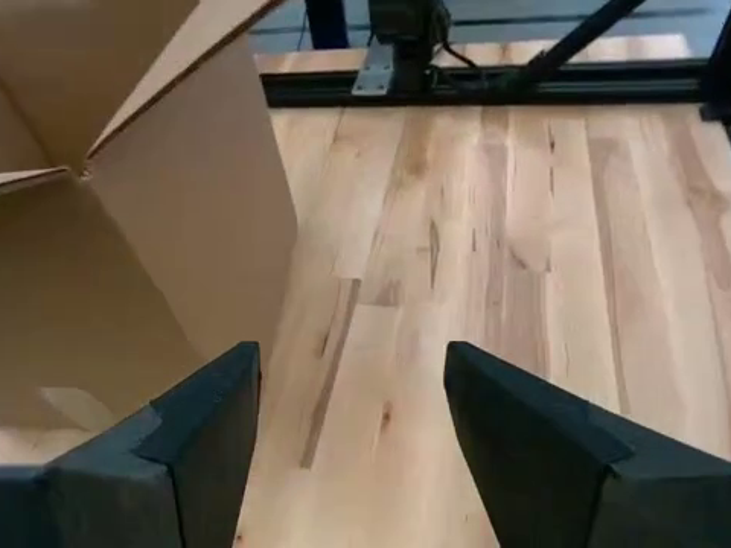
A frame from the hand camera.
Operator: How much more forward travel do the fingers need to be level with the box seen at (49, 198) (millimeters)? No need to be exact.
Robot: 119
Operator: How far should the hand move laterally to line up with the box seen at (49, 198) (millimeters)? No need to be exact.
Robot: 127 left
